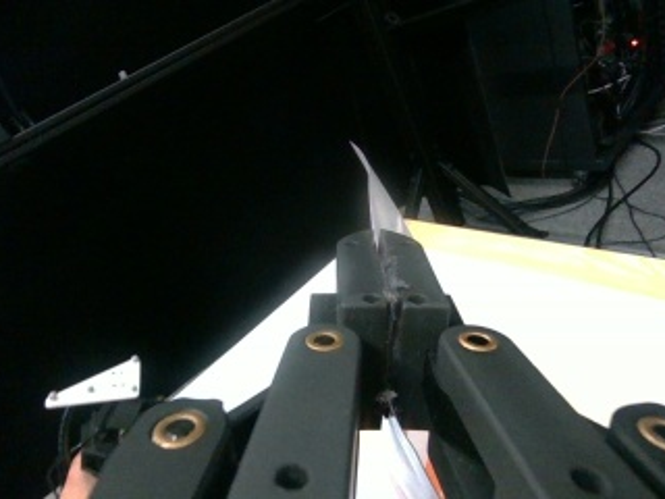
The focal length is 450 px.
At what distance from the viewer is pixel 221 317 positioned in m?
1.27

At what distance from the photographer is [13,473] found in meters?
1.02

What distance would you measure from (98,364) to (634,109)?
1.97 meters

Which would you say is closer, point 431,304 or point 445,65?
point 431,304

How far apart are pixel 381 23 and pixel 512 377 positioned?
1417 millimetres

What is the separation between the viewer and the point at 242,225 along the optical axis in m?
1.26

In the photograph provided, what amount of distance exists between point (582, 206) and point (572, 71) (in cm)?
45.7

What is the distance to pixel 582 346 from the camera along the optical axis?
395mm

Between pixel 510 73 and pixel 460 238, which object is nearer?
pixel 460 238

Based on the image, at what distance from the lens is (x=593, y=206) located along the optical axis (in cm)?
156.2

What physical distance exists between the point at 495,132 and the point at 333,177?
67.0 cm

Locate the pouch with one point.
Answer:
[381,208]

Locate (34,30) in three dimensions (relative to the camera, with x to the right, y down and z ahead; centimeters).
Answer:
(-63.8, -47.0, 95.3)

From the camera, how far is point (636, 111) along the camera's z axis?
1675 mm

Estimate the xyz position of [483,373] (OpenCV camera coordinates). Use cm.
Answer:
(2.2, 1.8, 6.6)

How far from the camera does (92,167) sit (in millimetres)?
1014

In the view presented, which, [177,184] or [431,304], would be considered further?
[177,184]

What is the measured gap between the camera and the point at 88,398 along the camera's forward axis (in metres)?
0.38
